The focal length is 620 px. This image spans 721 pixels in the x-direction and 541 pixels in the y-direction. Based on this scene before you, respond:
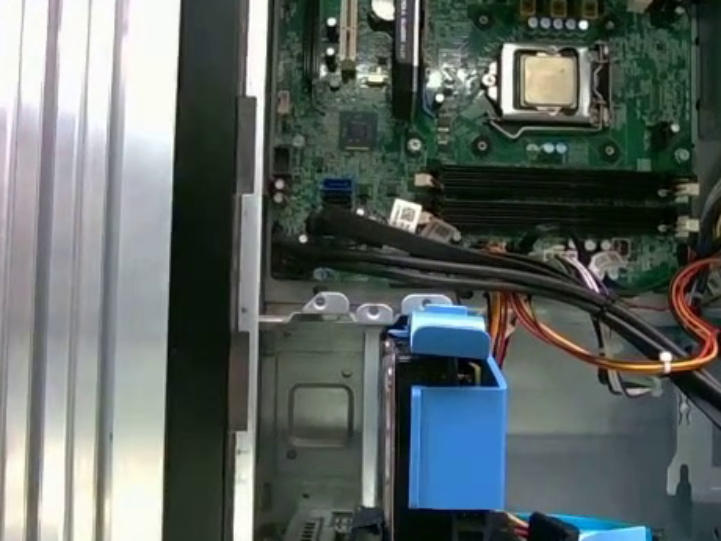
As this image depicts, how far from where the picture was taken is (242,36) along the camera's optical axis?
0.663 feet

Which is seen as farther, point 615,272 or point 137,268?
point 137,268

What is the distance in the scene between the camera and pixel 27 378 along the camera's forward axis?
0.37 metres

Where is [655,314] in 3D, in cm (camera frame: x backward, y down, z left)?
(-34.0, 2.5, -16.7)

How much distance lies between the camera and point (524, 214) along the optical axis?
0.34 meters

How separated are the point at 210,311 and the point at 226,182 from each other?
0.133ft

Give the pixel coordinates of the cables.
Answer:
(552, 284)

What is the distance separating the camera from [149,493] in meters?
0.36

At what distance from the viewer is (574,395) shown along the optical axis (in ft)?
1.18

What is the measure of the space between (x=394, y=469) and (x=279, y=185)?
0.24 m

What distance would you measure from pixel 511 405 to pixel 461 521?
24.4cm

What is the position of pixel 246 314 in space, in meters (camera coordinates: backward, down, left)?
(-0.200, 0.014, 0.036)

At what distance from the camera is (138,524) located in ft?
1.18

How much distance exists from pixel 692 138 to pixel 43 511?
17.21 inches

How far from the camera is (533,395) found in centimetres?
36.0

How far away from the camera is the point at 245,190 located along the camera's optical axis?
20.2cm

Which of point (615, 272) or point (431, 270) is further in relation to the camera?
point (615, 272)

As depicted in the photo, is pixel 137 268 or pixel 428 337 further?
pixel 137 268
